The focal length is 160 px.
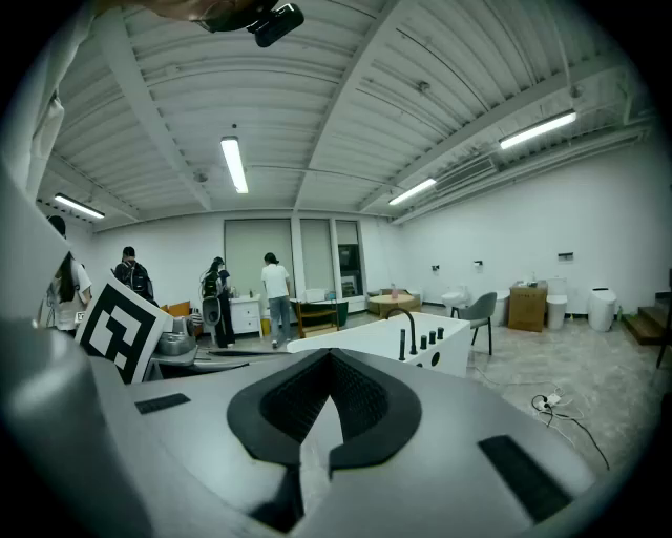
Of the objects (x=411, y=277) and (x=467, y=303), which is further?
(x=411, y=277)

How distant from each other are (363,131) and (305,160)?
0.954 m

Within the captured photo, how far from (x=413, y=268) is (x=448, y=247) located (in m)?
1.250

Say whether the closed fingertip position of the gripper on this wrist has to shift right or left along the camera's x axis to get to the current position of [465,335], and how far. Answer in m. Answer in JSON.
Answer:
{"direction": "right", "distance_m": 1.126}

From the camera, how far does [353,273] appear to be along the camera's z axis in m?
4.222

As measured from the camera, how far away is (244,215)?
3.177 meters

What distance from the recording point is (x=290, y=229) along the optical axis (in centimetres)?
358.4

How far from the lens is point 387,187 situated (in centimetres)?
288.1

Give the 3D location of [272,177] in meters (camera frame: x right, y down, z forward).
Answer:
(-1.072, -1.614, 2.416)

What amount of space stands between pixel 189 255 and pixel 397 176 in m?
4.515

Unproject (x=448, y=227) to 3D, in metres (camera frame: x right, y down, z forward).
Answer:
(2.723, -1.023, 3.244)

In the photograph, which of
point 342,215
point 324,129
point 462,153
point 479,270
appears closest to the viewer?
point 324,129

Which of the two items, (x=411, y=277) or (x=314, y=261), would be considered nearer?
(x=314, y=261)

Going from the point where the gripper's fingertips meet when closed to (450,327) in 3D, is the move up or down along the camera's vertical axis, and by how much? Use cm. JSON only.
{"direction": "down", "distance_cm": 48.9}

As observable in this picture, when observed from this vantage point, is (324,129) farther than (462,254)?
No

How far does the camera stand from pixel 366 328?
1493 millimetres

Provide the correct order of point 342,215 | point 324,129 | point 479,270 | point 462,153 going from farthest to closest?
point 342,215 → point 479,270 → point 462,153 → point 324,129

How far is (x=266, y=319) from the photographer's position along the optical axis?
9.653 ft

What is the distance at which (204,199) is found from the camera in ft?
7.652

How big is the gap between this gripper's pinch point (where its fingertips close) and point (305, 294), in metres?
2.596

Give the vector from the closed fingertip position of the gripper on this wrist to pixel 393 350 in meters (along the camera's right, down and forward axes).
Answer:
(0.634, 0.803, 1.432)

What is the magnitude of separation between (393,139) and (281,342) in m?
3.551

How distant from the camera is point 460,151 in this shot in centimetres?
180.6

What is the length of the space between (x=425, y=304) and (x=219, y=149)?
535.2cm

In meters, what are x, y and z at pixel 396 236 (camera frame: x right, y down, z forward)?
(1.876, -1.015, 4.586)

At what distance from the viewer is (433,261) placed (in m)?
3.754

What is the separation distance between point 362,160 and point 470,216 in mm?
2606
